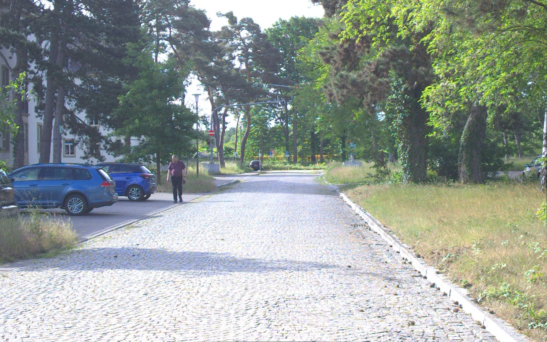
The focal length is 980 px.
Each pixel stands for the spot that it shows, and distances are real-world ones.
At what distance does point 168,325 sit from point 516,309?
3.22 meters

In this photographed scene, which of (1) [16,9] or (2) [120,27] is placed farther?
(1) [16,9]

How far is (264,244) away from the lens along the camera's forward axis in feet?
57.2

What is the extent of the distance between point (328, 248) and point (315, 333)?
27.3ft

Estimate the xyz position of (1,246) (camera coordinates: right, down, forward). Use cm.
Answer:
(-420, 122, 1518)

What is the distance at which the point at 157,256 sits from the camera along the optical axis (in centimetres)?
1555

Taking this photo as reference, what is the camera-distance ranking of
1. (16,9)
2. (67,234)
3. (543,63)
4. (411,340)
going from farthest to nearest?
(16,9) → (543,63) → (67,234) → (411,340)

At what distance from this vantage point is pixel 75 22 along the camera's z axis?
180 ft

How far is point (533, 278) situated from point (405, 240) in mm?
7257

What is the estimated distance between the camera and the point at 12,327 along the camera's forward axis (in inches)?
351

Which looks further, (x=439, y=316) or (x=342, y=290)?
(x=342, y=290)

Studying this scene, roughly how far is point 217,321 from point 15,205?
1099cm

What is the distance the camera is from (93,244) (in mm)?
18972

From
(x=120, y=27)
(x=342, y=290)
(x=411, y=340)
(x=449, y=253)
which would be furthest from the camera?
(x=120, y=27)

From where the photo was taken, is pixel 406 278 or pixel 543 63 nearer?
pixel 406 278

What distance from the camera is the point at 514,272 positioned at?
429 inches

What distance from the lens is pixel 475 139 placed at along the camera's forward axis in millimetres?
35185

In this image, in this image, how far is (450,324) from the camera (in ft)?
29.9

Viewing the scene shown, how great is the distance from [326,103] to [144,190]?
11.6 m

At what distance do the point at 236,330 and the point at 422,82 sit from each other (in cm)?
2462

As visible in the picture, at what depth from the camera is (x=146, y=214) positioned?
28829 millimetres

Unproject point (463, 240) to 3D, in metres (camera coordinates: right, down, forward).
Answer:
(2.81, 1.06, 14.29)

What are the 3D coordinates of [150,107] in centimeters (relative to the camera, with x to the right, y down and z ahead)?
(-607, -301, 4904)
